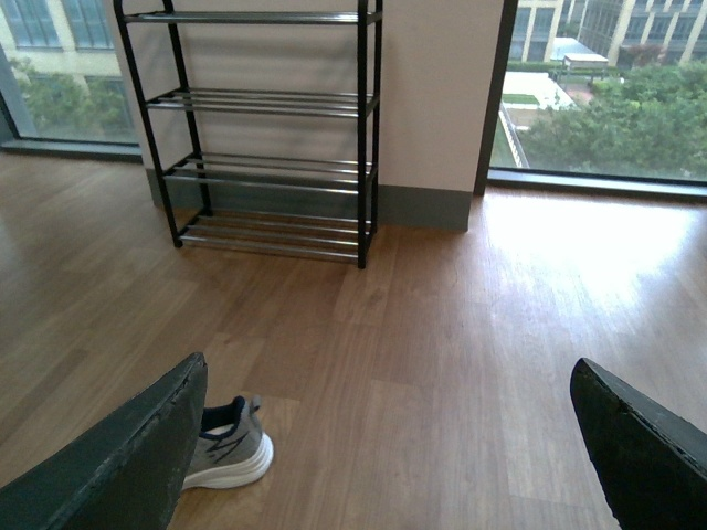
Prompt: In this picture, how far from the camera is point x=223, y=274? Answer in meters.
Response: 1.053

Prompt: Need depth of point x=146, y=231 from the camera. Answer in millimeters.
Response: 1236

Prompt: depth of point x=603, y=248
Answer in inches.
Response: 46.0

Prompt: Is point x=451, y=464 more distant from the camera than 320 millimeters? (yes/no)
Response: Yes

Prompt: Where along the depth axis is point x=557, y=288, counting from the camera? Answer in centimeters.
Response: 101.0

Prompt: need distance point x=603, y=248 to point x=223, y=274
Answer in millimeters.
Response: 989

